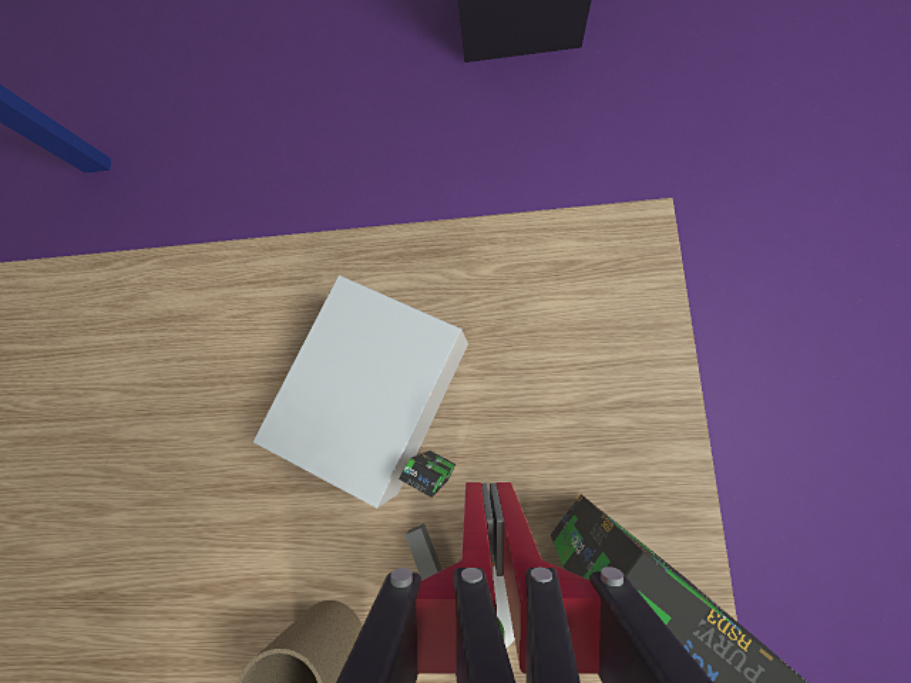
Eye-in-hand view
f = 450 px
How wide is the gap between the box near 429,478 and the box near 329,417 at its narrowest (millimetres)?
10
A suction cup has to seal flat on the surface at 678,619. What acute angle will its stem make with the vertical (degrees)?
0
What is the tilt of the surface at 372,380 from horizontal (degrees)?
0
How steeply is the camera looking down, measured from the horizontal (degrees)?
78
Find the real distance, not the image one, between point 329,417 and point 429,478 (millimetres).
107
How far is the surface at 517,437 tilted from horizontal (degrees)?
0
